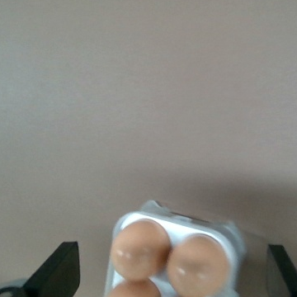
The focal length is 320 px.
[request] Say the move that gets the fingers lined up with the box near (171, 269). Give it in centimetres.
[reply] 0.4 cm to the left, 2.7 cm down
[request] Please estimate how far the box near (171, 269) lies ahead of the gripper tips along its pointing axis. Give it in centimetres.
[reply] 2.9 cm
